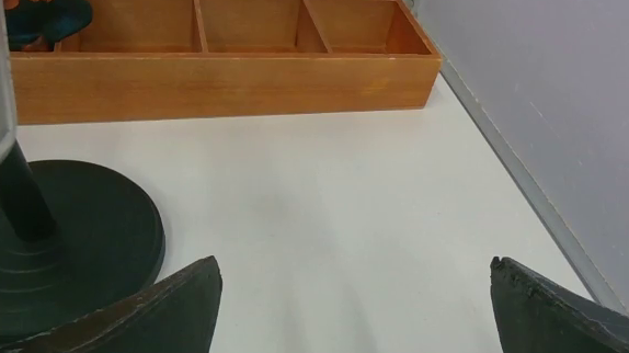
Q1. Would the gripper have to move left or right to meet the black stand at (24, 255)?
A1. left

